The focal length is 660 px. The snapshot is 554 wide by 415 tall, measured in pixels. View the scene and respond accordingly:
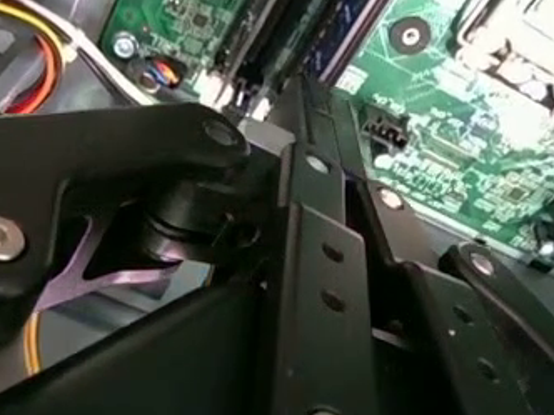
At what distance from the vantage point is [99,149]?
0.312 feet

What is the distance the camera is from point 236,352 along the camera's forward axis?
0.257 ft

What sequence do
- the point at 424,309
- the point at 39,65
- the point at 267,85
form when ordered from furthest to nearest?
the point at 267,85
the point at 39,65
the point at 424,309

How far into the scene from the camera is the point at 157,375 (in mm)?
70

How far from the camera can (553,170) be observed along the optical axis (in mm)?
220

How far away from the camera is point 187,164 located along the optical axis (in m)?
0.104

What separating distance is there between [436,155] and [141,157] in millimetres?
140

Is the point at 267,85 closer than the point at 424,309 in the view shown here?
No

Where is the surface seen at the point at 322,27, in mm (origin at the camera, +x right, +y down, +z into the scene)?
(13, -52, 187)

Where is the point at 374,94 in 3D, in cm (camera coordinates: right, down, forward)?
(3.0, -3.5, 20.5)

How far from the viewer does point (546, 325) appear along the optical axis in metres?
0.113

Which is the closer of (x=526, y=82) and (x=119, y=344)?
(x=119, y=344)

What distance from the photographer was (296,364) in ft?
0.232

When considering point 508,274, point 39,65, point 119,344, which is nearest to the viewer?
point 119,344

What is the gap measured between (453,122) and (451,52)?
0.96 inches

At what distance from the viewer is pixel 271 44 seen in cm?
18.8

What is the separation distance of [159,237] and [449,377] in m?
0.051

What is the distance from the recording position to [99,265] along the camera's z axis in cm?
10.3

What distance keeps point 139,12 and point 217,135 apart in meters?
0.094

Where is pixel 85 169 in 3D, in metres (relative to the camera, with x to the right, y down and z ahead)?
(-0.026, -0.005, 0.090)

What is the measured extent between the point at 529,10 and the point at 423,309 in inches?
4.84

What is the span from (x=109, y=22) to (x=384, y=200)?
0.364 ft

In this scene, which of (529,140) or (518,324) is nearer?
(518,324)
